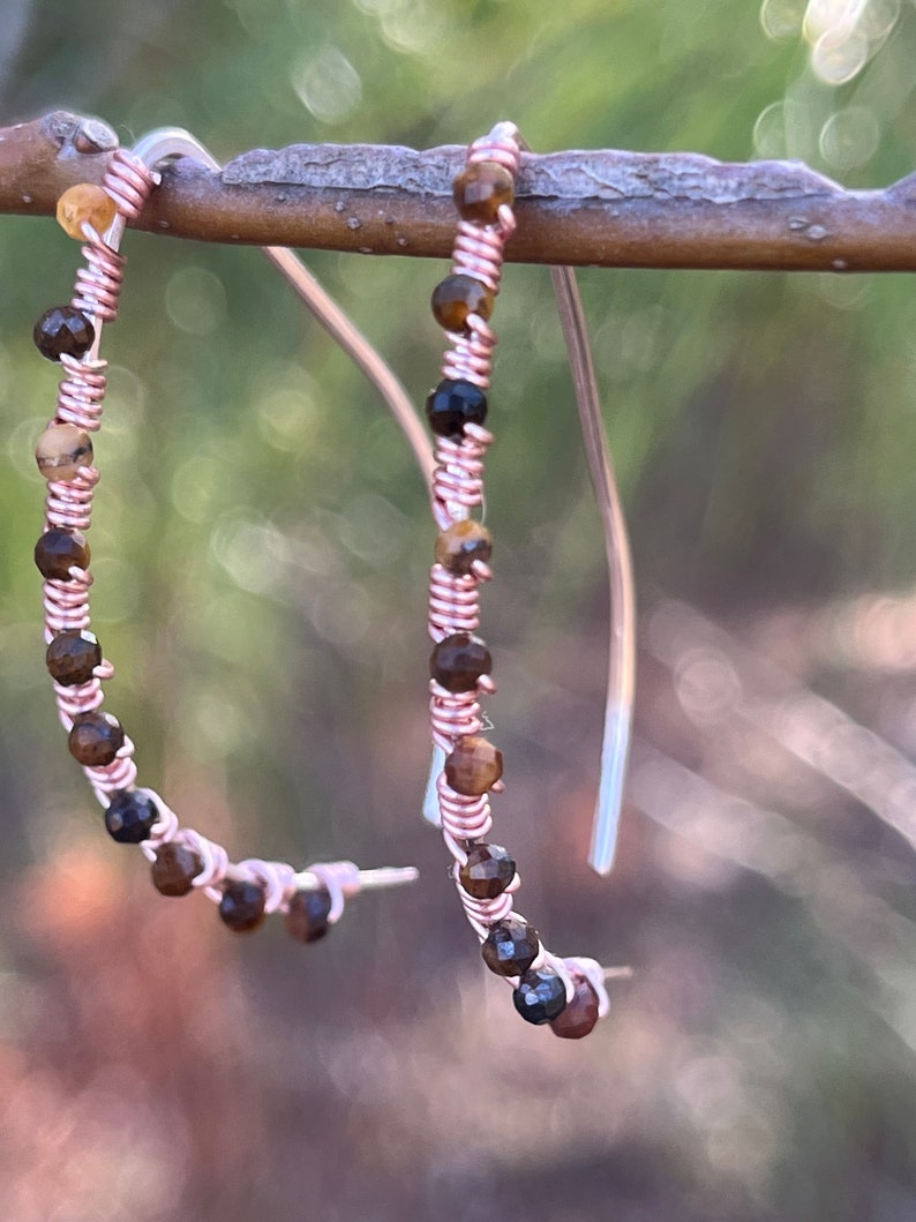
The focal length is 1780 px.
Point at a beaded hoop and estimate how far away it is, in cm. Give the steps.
Location: (70, 595)
Opposite edges: (65, 192), (235, 931)
Apparent size = sqrt((235 - 65)**2 + (931 - 192)**2) = 758 px
True size ~ 3.7 cm
Distance = focal length * true size / apparent size = 1780 * 3.7 / 758 = 8.7 cm
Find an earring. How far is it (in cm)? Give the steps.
Location: (462, 613)
Opposite edges: (480, 142), (528, 1021)
Apparent size = sqrt((528 - 480)**2 + (1021 - 142)**2) = 880 px
True size ~ 3.9 cm
Distance = focal length * true size / apparent size = 1780 * 3.9 / 880 = 7.9 cm
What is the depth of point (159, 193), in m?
0.083
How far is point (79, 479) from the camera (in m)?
0.085
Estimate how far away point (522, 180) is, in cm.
7.7
